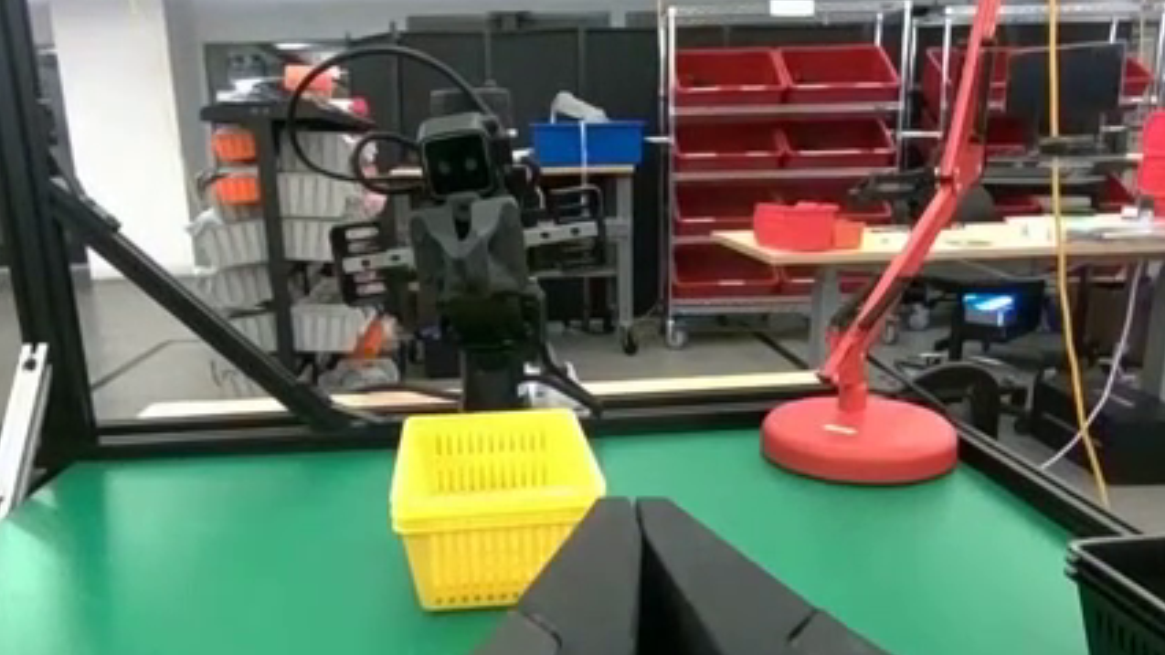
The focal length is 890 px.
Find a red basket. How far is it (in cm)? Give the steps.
Pixel: (834, 75)
Edge pixels: (788, 76), (898, 71)
Apparent span = sqrt((898 - 788)**2 + (76 - 71)**2) = 110 px
Actual span ~ 50.3 cm
Distance from the camera = focal length * actual span / apparent span = 890 * 50.3 / 110 = 407.0 cm
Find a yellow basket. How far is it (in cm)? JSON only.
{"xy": [524, 502], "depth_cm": 45.7}
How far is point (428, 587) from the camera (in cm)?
47.3
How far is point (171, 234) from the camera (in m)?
4.855
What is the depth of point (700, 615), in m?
0.074
